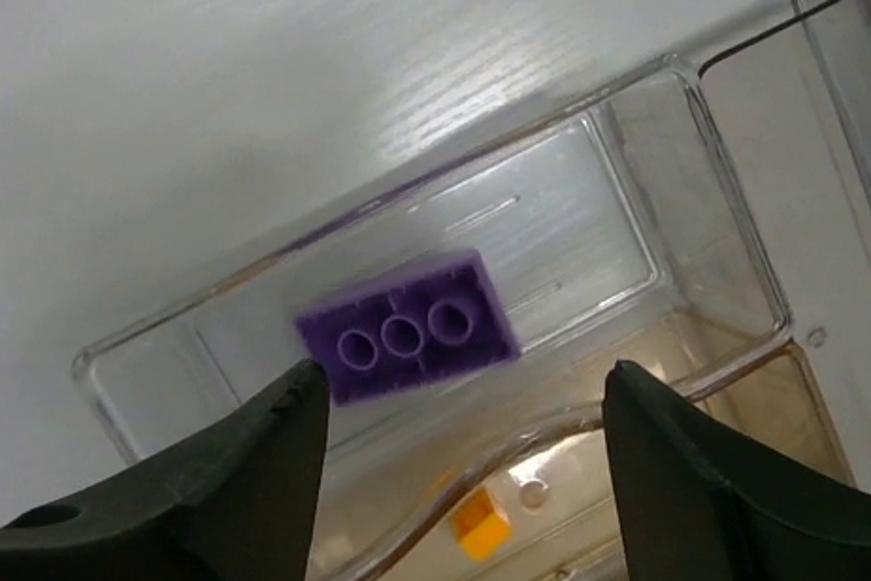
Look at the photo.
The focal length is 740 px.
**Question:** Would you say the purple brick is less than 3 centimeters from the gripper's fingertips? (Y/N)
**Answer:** N

